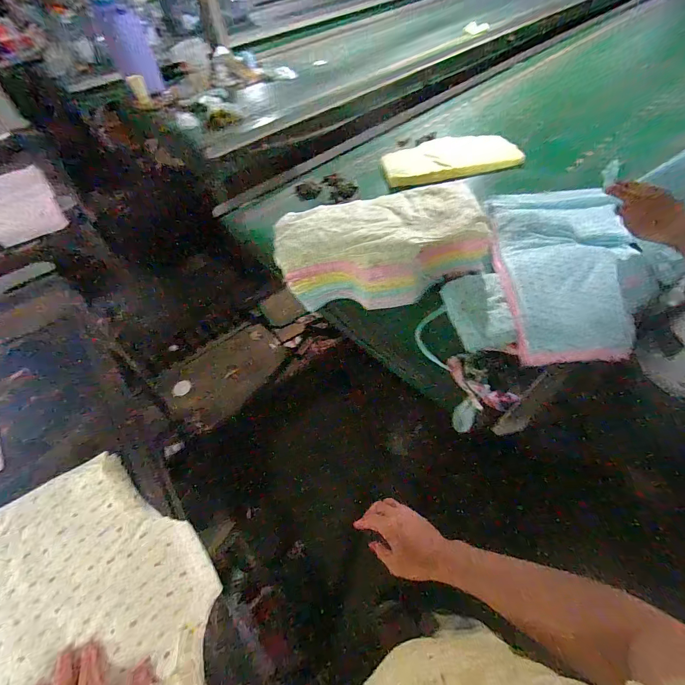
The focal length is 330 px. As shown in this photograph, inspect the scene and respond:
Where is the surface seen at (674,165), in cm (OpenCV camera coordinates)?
(86.4, -46.2, 87.1)

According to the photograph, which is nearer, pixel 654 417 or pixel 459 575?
pixel 459 575

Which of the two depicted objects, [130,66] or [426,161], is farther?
[130,66]

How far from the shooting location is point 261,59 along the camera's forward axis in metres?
2.120

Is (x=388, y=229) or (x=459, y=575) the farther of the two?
(x=388, y=229)

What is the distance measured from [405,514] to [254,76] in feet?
8.540

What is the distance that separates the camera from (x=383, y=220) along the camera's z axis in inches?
34.18

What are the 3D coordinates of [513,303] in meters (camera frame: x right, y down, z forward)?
(0.414, -0.094, 0.812)

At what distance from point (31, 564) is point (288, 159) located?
73.51 inches

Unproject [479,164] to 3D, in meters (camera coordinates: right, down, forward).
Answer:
(0.518, -0.675, 1.270)

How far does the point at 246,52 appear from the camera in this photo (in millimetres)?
2147

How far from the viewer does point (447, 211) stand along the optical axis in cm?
86.0

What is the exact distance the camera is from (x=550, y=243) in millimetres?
959

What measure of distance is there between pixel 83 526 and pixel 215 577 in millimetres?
236

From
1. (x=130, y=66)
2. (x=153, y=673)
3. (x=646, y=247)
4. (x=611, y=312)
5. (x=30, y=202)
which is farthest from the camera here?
(x=130, y=66)

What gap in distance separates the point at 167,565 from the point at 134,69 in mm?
2633

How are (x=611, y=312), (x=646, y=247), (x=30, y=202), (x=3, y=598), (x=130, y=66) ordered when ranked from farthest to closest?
(x=130, y=66), (x=30, y=202), (x=646, y=247), (x=611, y=312), (x=3, y=598)

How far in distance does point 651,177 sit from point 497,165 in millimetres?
462

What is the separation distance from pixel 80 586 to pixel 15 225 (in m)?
1.210

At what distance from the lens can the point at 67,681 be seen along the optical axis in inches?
16.91

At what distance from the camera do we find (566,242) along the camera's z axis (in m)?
0.946

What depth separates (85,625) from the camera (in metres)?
0.468

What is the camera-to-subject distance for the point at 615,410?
59.8 cm
